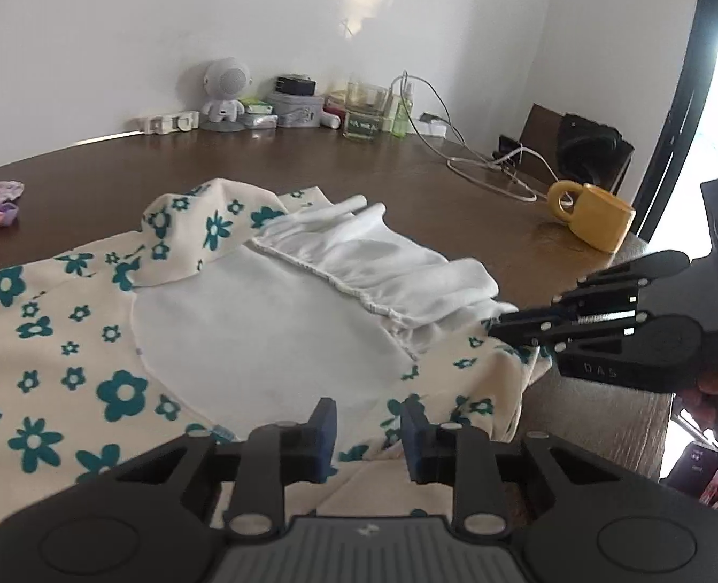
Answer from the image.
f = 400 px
In this picture, how far from the camera is the surface at 387,298, in metres?

0.262 metres.

If you measured from the camera, would the surface at 424,91 or the surface at 637,178 be closer?

The surface at 424,91.

What's the depth of the surface at 316,115 in this frame, in metres?

0.746 metres.

